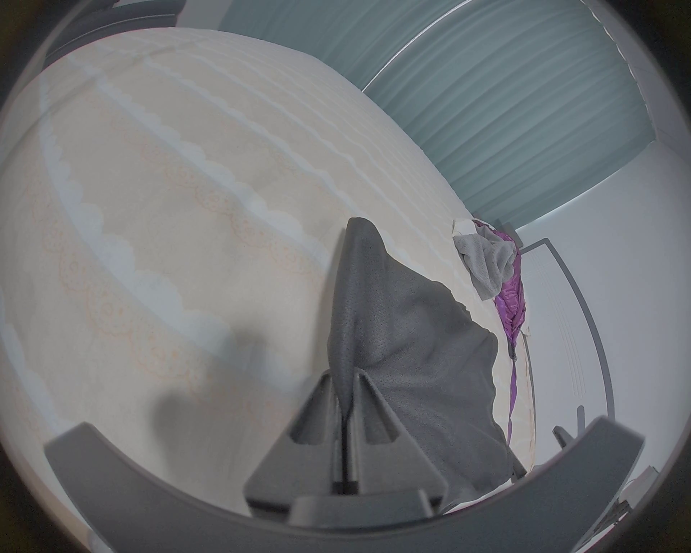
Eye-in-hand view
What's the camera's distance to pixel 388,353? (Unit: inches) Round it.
It's 5 inches away.
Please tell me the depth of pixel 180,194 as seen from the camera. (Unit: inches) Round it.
About 3 inches from the camera.
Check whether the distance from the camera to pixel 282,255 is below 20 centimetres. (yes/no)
yes
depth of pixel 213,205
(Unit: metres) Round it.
0.09 metres from the camera.
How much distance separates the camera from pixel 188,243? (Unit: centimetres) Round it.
Pixel 188,243 sits about 7 centimetres away.
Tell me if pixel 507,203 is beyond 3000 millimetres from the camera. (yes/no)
no
